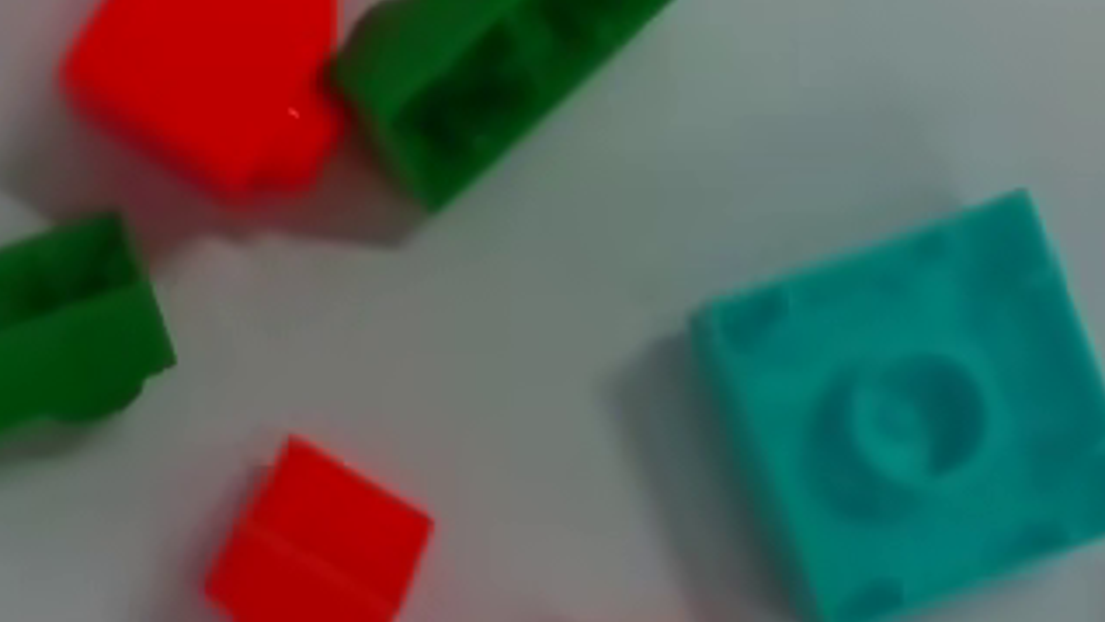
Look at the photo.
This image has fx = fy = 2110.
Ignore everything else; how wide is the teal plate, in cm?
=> 3.3cm
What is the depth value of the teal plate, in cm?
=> 19.0cm
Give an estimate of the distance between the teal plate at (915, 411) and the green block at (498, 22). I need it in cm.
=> 5.1cm
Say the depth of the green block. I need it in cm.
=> 18.3cm
